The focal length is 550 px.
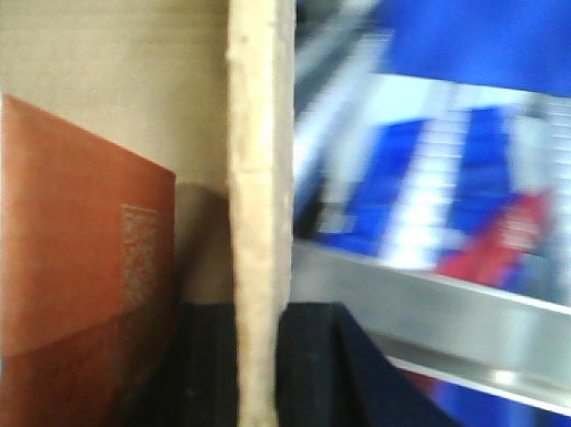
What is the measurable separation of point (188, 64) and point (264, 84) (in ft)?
0.64

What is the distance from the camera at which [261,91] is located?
0.09 meters

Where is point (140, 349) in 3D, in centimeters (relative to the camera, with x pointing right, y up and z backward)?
(-3.9, -3.7, -14.7)

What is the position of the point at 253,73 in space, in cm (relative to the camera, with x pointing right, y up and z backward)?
(-0.5, 2.2, -8.6)

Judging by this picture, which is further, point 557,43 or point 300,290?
point 557,43

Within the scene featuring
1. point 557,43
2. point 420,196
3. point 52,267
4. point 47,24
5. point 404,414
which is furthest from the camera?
point 557,43

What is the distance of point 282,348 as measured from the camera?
0.311ft

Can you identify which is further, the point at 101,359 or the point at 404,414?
the point at 101,359

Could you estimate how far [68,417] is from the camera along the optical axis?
106 mm

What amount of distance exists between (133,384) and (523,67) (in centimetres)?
77.3

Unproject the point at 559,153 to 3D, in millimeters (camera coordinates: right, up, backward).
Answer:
(347, 77, -711)

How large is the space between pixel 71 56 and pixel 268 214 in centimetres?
22.8

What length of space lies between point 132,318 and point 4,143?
0.07 m

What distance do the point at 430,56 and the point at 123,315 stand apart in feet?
2.47

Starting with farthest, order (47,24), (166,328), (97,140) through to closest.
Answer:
1. (47,24)
2. (166,328)
3. (97,140)

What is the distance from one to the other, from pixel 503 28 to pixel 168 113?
2.071 ft

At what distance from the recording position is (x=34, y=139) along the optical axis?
0.308ft

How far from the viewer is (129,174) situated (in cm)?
14.2

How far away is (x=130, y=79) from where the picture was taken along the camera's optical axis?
270 mm

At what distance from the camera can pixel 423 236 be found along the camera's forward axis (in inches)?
19.67

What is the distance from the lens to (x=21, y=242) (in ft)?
0.29

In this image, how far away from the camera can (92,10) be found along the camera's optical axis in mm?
273

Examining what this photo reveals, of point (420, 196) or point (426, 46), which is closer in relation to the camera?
point (420, 196)
